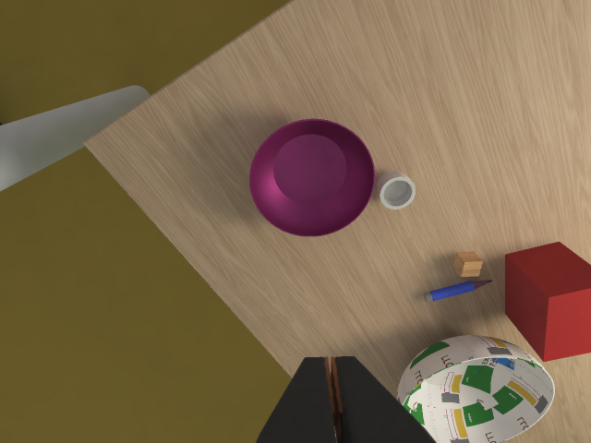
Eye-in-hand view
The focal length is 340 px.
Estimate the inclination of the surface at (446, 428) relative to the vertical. 21°
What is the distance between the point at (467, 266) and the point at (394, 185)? 16.3 cm
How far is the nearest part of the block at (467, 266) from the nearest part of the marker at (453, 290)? 2.5 cm
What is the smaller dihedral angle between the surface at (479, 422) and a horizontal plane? 66°
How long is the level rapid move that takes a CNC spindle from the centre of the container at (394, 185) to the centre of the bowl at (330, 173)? 11.0 cm
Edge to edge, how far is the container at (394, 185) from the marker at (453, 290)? 17.0 cm
